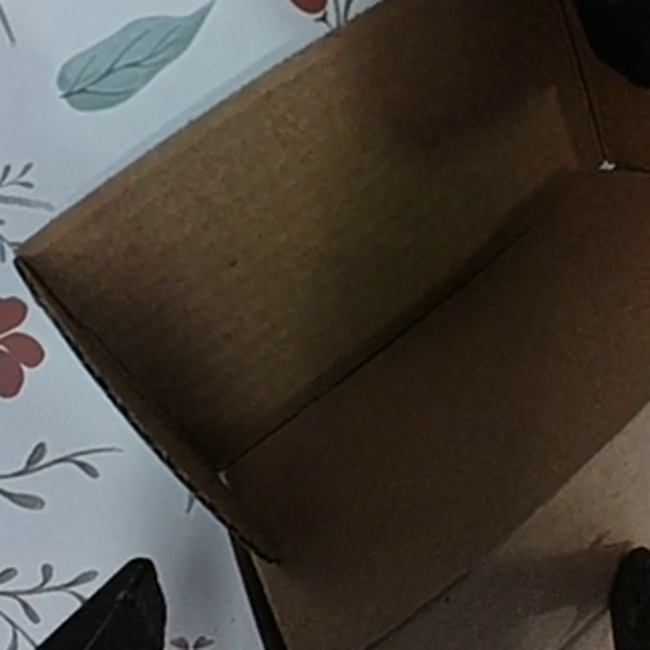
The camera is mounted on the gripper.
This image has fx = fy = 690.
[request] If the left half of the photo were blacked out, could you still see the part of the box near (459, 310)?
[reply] yes
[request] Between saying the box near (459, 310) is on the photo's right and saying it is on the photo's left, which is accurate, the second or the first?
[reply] the first
